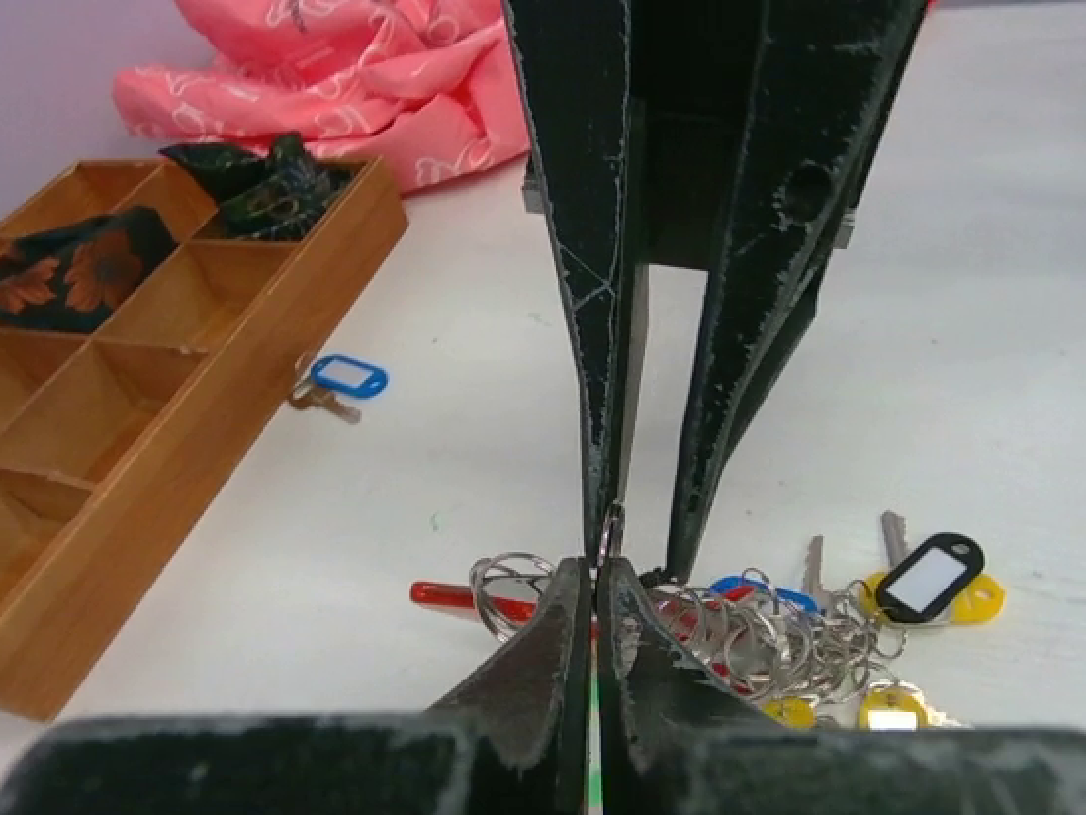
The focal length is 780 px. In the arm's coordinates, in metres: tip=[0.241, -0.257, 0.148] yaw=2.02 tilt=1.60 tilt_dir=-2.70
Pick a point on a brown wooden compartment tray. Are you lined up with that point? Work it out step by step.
Brown wooden compartment tray: at (105, 436)
Going straight down, the gripper lands at: (690, 802)
Error right in the picture ≈ -0.291 m
Error up in the picture ≈ 0.202 m
Picture right, in the arm's axes = (cos(yaw), sin(yaw)) = (cos(2.02), sin(2.02)) = (-0.434, 0.901)
Picture up, in the arm's axes = (-sin(yaw), cos(yaw)) = (-0.901, -0.434)
Move = error right * picture right + error up * picture up = -0.291 * (-0.434, 0.901) + 0.202 * (-0.901, -0.434) = (-0.056, -0.350) m
Goal = tip + move = (0.241, -0.257) + (-0.056, -0.350) = (0.185, -0.607) m
Length of the move = sqrt((-0.056)^2 + (-0.350)^2) = 0.354 m
Lined up (within 0.02 m)? 0.354 >= 0.02, so no
